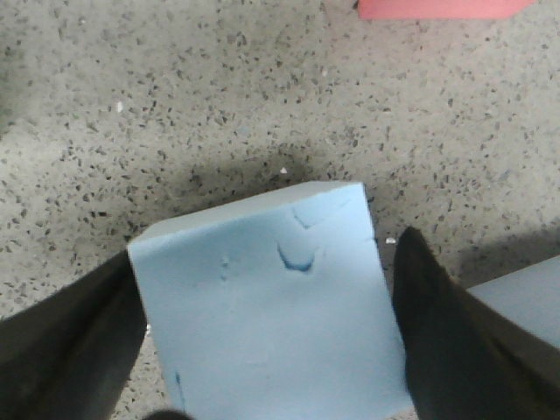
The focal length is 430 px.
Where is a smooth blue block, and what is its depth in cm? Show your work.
Pixel: (263, 290)
Opposite edges: (158, 347), (387, 290)
Size in the image = √((387 − 158)² + (347 − 290)²) = 236 px
Physical size ≈ 5.7 cm
Depth = focal length × physical size ÷ size in the image = 430 × 5.7 ÷ 236 = 10.4 cm
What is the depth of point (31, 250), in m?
0.155
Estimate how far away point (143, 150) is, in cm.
15.9
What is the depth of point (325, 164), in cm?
16.7
